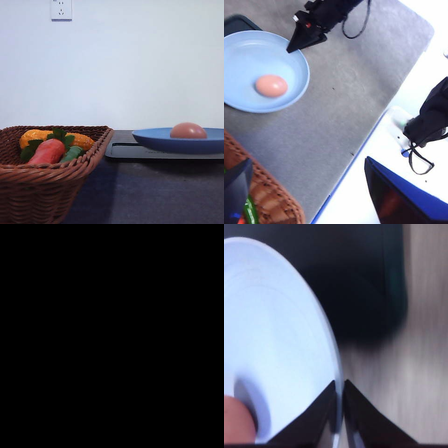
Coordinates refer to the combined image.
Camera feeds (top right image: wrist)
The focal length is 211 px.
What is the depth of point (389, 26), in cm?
70.5
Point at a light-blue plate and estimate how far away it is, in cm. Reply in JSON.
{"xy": [235, 60], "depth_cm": 47.6}
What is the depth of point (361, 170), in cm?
43.6
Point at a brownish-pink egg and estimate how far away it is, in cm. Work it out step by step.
Position in the image: (271, 86)
Edges: (255, 86), (287, 86)
Apparent size = 287 - 255 = 32 px
True size: about 6.7 cm
Depth = focal length * true size / apparent size = 211 * 6.7 / 32 = 44.2 cm
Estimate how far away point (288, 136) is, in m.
0.431
